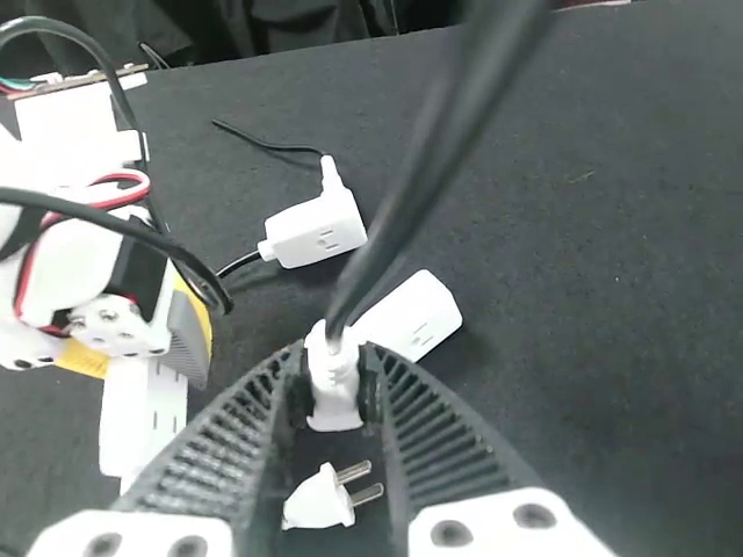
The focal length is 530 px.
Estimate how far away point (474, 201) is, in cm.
27.2
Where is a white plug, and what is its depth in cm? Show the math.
Location: (318, 229)
Edges: (265, 228), (353, 197)
Size in the image = sqrt((353 - 265)^2 + (228 - 197)^2) = 93 px
True size ≈ 4.8 cm
Depth = focal length * true size / size in the image = 530 * 4.8 / 93 = 27.4 cm
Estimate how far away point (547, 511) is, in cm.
7.8
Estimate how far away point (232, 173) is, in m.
0.327
